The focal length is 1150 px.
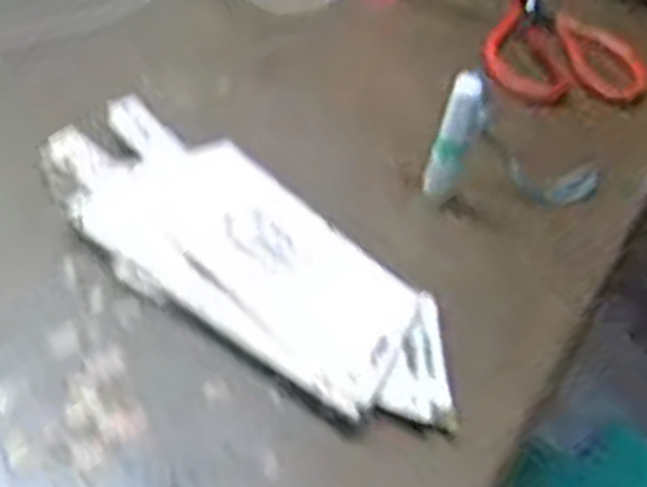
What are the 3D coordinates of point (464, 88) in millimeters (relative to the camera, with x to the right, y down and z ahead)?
(79, -88, 660)

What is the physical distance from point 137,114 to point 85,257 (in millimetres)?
111

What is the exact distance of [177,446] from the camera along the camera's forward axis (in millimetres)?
544

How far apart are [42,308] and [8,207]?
7.5 cm

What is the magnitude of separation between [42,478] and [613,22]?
0.64 metres

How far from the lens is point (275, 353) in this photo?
22.64 inches

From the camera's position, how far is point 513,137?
2.850 feet

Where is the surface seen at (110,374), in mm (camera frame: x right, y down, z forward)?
(-105, 65, 566)

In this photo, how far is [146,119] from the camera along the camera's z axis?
688 millimetres

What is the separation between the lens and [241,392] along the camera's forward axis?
22.51 inches

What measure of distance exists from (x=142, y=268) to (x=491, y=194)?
222 millimetres

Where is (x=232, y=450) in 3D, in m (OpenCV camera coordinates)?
(-0.043, 0.097, 0.549)

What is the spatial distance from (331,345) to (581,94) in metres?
0.35

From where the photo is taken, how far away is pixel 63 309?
0.60 m

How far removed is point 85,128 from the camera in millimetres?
671

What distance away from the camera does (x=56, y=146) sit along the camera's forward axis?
655mm

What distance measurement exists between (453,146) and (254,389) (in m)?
0.20

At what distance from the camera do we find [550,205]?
0.73m
